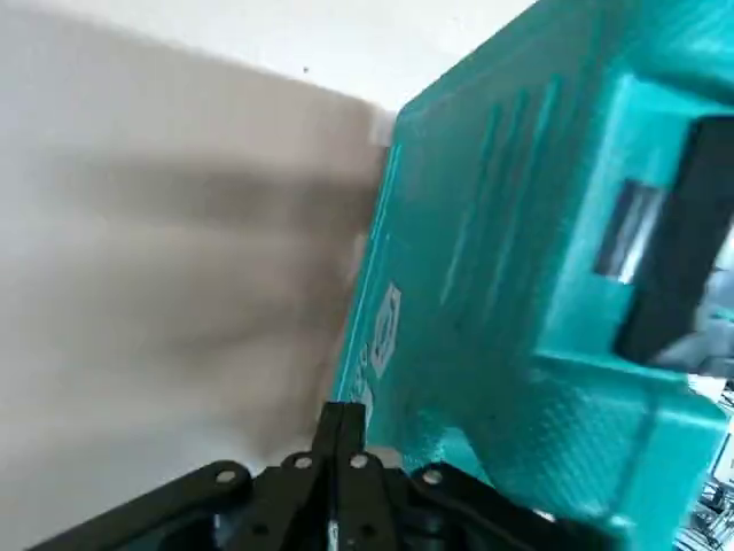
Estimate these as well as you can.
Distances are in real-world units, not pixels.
Q: Find the distance between the spot at (506,245) and the spot at (140,470).
A: 296 mm.
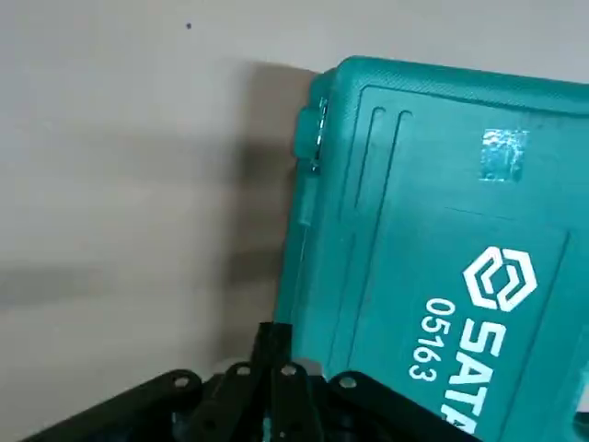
Q: Find the distance between the spot at (519,101) and the spot at (225,54).
A: 182 mm.
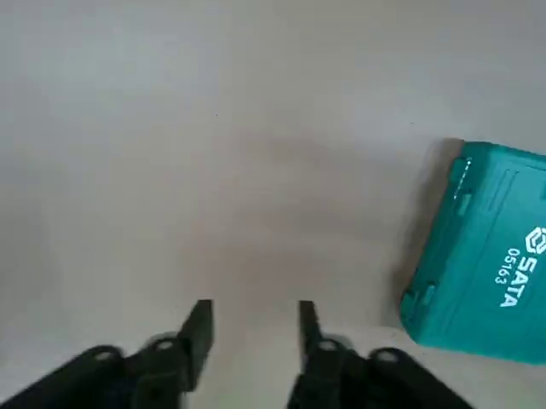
Q: Find the distance between the spot at (350,126) and the spot at (462,83).
A: 187 mm.
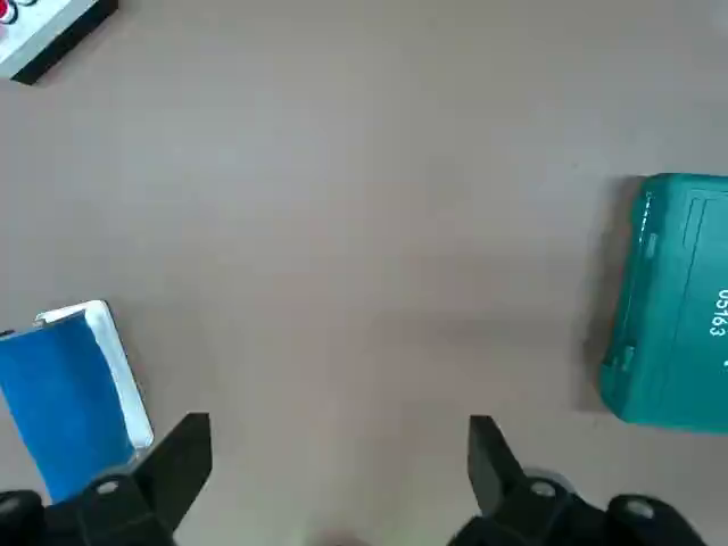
Q: Find the distance between the spot at (623,377) and the spot at (135,519).
A: 671 mm.
